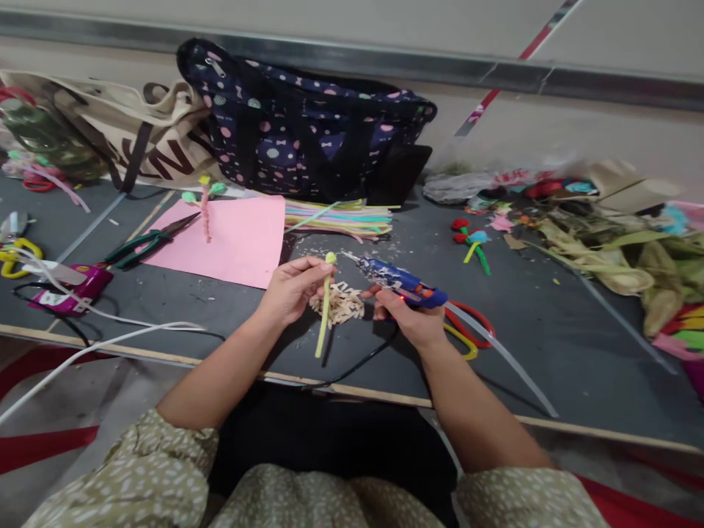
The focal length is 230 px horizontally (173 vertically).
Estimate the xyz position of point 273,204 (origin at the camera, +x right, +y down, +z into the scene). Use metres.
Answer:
(-0.139, -0.140, 0.389)

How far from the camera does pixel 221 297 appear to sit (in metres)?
0.354

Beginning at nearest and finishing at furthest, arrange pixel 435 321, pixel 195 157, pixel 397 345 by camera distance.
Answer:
pixel 435 321, pixel 397 345, pixel 195 157

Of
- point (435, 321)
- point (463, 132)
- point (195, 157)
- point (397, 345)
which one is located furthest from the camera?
point (463, 132)

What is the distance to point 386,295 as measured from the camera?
0.263m

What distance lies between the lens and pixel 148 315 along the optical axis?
31.2 centimetres

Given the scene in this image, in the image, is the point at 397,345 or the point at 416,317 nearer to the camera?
the point at 416,317

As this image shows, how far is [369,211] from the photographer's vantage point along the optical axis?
477 mm

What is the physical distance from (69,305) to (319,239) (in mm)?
425

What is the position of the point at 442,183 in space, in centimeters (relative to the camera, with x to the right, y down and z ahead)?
(20.0, -24.4, 57.8)

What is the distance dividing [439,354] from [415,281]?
0.409ft

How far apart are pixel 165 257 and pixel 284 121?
14.74 inches

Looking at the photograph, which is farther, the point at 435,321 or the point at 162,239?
the point at 162,239

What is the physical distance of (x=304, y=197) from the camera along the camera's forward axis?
1.686 feet

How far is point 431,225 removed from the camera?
54.2 cm

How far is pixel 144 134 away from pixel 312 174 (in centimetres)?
33.1

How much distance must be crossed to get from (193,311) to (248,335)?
0.144 metres

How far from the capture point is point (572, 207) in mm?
592

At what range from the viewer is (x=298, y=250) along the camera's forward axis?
43.2cm

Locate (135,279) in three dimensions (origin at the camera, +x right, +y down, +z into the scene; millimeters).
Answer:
(-373, 35, 340)

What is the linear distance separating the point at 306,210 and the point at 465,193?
349 mm

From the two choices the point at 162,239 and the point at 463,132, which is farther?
the point at 463,132

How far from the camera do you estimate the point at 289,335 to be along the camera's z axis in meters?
0.339
